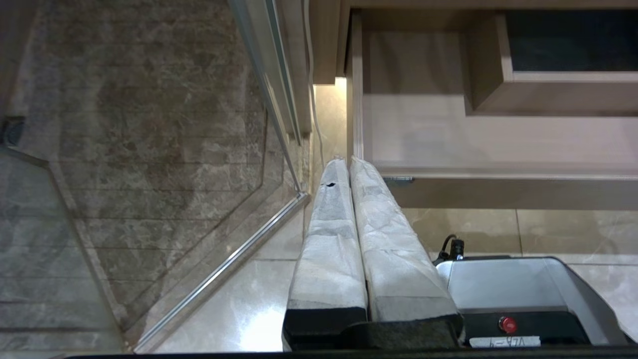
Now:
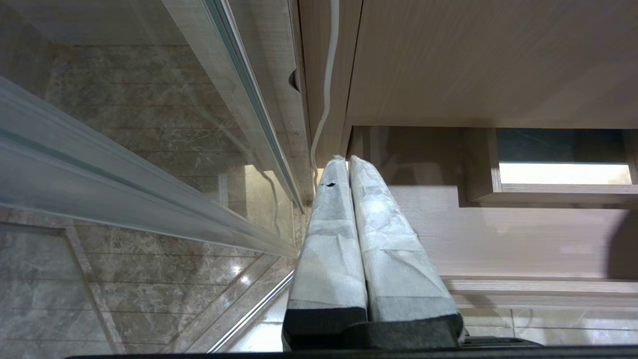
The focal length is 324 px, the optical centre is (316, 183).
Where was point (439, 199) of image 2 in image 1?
[444, 108]
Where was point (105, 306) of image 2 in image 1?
[90, 243]
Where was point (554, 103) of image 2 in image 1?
out of view
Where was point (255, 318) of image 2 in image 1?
[248, 253]
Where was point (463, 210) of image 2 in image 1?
[470, 119]
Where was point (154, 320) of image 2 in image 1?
[141, 257]
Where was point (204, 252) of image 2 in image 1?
[195, 187]
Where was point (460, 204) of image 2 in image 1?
[467, 113]
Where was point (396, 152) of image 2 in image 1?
[394, 62]
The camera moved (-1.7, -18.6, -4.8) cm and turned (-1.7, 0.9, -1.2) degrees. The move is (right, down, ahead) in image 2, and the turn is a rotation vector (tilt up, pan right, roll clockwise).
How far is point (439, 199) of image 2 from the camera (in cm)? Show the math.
Match in image 1: (444, 108)
Lens distortion: small
With the camera's turn undone = (444, 108) rotated by (1.7, -0.9, 1.2) degrees = (441, 101)
Parallax in y = 101 - 199 = -98 px
Pixels from centre = 101 - 183 = -82 px
Depth = (focal length * move down - pixels from centre * move ahead) / parallax = (324 * (-18.6) - (-82) * (-4.8)) / (-98) = (-6026.4 - 393.6) / (-98) = -6420 / (-98) = 65.5 cm
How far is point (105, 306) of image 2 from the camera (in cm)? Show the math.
Match in image 1: (90, 243)
Lens distortion: small
With the camera's turn undone = (90, 243) rotated by (1.7, -0.9, 1.2) degrees = (82, 229)
Parallax in y = 229 - 306 = -77 px
Pixels from centre = 229 - 183 = 46 px
Depth = (focal length * move down - pixels from centre * move ahead) / parallax = (324 * (-18.6) - 46 * (-4.8)) / (-77) = (-6026.4 - (-220.8)) / (-77) = -5805.6 / (-77) = 75.4 cm
